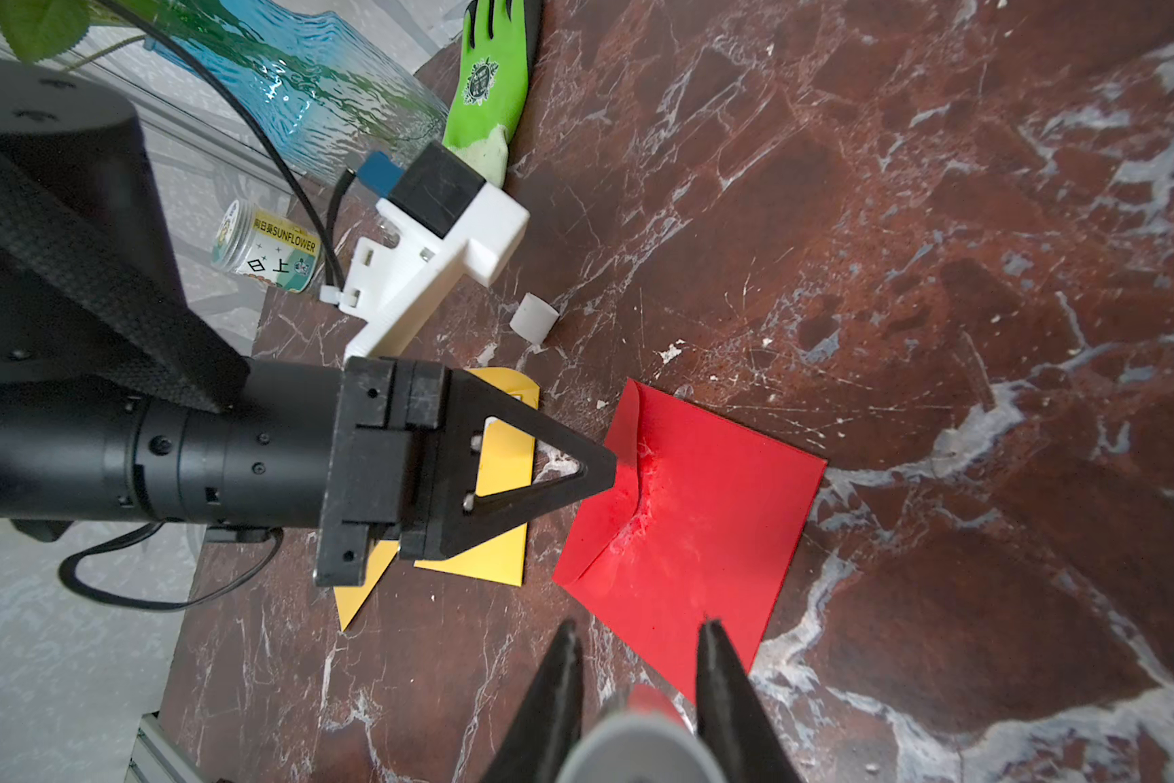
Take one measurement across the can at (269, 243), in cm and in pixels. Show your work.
Real span ~ 7.7 cm
Edges: (258, 280), (278, 216)
Span in pixels = sqrt((278 - 258)**2 + (280 - 216)**2) = 67 px
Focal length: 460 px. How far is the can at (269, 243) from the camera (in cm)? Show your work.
Distance = focal length * real span / span in pixels = 460 * 7.7 / 67 = 52.9 cm
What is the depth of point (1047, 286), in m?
0.16
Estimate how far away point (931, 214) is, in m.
0.19
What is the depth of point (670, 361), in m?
0.24
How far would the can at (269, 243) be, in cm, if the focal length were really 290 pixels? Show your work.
Distance = focal length * real span / span in pixels = 290 * 7.7 / 67 = 33.3 cm
